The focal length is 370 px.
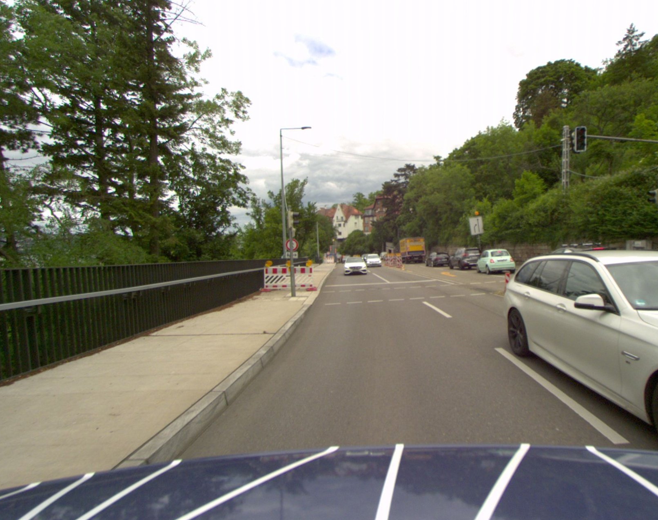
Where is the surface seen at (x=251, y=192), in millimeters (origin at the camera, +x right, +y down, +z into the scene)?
(-3878, -3608, 21010)

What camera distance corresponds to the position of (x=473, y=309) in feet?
32.3

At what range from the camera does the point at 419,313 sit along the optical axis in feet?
32.6

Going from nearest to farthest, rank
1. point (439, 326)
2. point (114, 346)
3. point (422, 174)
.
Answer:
1. point (114, 346)
2. point (439, 326)
3. point (422, 174)

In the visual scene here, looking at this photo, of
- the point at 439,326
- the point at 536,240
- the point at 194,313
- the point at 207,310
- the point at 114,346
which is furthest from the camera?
the point at 536,240

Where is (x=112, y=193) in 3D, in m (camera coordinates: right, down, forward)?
(-10.37, -3.28, 20.92)

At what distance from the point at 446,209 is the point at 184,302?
38549 mm

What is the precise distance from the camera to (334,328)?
8.95 meters

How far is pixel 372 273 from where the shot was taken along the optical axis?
3005 centimetres

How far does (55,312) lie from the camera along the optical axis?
18.5 ft

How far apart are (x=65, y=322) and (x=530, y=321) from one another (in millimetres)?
6390

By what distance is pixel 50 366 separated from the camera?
18.9ft

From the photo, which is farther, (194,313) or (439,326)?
(194,313)

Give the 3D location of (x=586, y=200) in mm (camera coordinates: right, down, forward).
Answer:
(14587, -3393, 18631)

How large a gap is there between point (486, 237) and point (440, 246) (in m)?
17.6

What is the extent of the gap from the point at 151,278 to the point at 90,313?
5.79 feet

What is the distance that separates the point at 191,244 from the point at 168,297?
32.2ft

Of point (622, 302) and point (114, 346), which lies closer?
point (622, 302)

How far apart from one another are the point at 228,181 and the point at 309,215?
16454 mm

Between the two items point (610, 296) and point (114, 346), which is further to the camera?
point (114, 346)

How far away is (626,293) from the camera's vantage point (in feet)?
15.0

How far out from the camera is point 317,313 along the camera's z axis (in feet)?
37.8

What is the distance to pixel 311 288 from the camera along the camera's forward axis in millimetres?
17060
